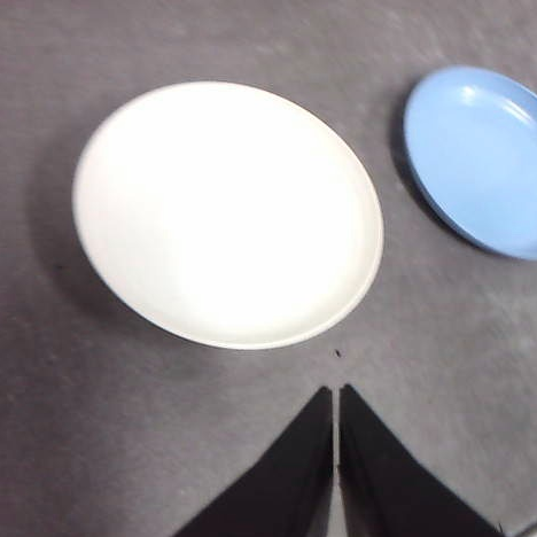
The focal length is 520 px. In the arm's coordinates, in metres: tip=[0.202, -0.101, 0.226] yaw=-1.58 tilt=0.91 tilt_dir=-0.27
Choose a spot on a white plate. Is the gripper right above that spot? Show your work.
White plate: pixel (226, 213)
Spot straight below the gripper: (224, 500)
Gap right in the picture ≈ -0.019 m
Gap up in the picture ≈ 0.184 m
Picture right, in the arm's axes = (cos(yaw), sin(yaw)) = (cos(-1.58), sin(-1.58)) = (-0.009, -1.000)
Picture up, in the arm's axes = (-sin(yaw), cos(yaw)) = (1.000, -0.009)
Move = gap right × picture right + gap up × picture up = -0.019 × (-0.009, -1.000) + 0.184 × (1.000, -0.009) = (0.184, 0.017) m
Goal = tip + move = (0.202, -0.101) + (0.184, 0.017) = (0.386, -0.084) m
Distance to move = √(0.184² + 0.017²) = 0.185 m
Lined up (within 0.02 m)? 0.185 ≥ 0.02, so no
